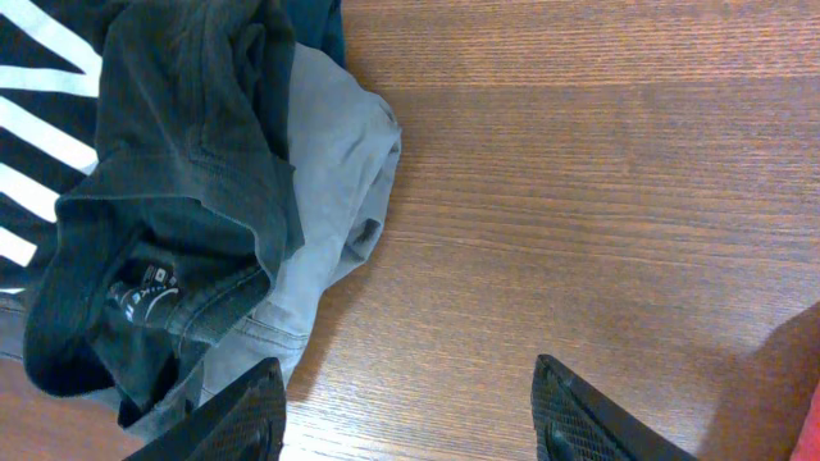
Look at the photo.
(1) From the wrist camera view, is the black garment at (181, 209) on the gripper's left side?
Solution: Yep.
(2) From the wrist camera view, is the fabric at (342, 127) on the gripper's left side?
Solution: Yep.
(3) quick one: wrist camera frame, up or down for the fingers to point at the fabric at (342, 127)
Solution: Looks like up.
(4) How far must the jaws travel forward to reach the level of the black garment at (181, 209)? In millimetres, please.
Solution: Around 122 millimeters forward.
(5) The fabric at (342, 127) — how far ahead of the fingertips along the approach axis? In millimetres, please.
Solution: 159 millimeters more.
